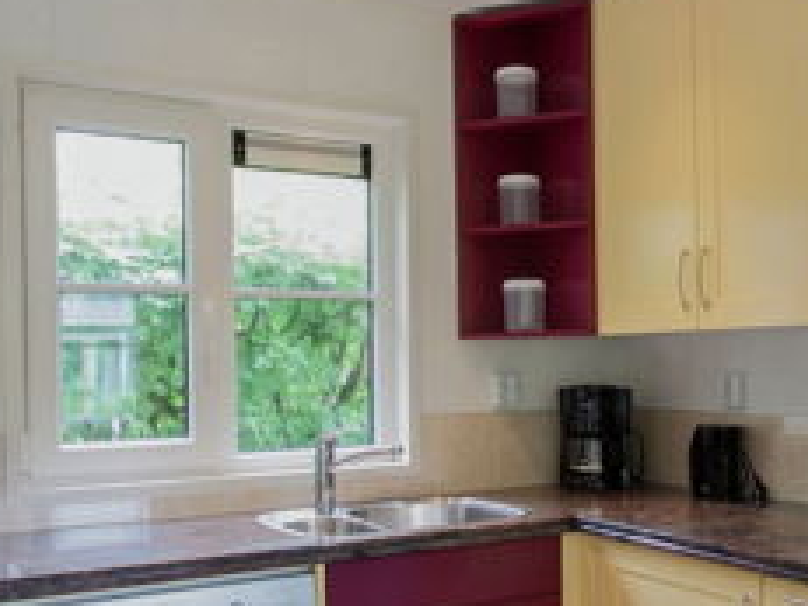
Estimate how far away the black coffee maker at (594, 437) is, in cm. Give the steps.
Edges: (598, 384), (598, 491)
Real span ~ 31.7 cm
Span in pixels = 491 - 384 = 107 px
Focal length ~ 1010 px
Distance = focal length * real span / span in pixels = 1010 * 31.7 / 107 = 299.2 cm
